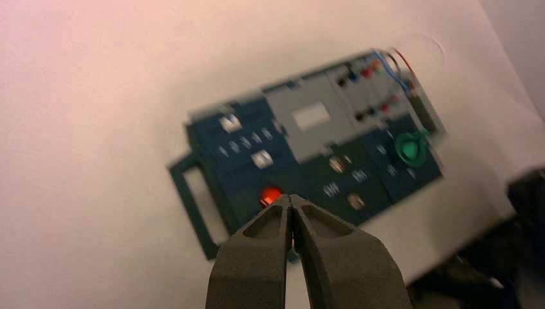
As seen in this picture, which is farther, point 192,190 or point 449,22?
point 449,22

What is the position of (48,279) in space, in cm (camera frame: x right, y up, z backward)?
(-27.9, -15.5, -34.5)

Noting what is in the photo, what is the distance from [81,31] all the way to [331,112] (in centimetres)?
39.6

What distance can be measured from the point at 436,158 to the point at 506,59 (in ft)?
1.352

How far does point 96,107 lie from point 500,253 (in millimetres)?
633

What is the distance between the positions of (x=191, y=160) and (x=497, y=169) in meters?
0.578

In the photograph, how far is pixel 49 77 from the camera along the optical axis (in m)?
0.396

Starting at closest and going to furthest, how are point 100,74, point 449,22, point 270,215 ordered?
1. point 270,215
2. point 100,74
3. point 449,22

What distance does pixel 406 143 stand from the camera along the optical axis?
38.5cm

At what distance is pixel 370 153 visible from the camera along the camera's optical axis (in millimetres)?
385

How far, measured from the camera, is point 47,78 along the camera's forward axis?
0.395 m

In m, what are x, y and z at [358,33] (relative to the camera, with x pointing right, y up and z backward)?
(0.169, 0.237, -0.538)

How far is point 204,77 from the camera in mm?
448

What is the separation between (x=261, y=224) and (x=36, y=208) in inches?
15.74

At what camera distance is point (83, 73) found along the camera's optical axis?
0.408 meters

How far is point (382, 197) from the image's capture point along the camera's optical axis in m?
0.376

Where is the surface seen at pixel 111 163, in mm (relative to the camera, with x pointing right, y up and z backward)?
(-226, -12, -390)

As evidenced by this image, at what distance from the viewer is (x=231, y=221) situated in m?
0.324

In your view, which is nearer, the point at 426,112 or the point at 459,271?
the point at 426,112

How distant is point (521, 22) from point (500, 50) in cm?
5.9

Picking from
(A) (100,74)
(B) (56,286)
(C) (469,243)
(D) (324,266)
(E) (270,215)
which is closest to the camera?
(D) (324,266)

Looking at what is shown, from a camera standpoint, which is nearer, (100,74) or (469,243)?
(100,74)

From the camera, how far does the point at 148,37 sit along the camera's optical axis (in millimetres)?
442
